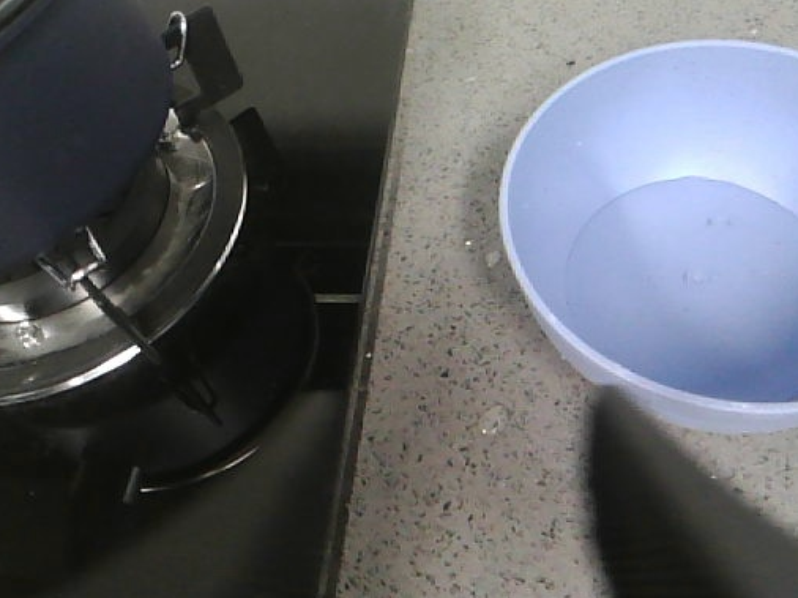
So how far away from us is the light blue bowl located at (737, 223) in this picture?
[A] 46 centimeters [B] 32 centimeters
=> [B]
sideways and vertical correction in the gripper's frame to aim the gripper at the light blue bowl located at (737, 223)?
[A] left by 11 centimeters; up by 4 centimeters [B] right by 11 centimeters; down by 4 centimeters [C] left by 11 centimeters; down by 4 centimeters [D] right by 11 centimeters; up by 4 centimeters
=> [B]
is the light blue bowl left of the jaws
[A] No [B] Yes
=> [A]
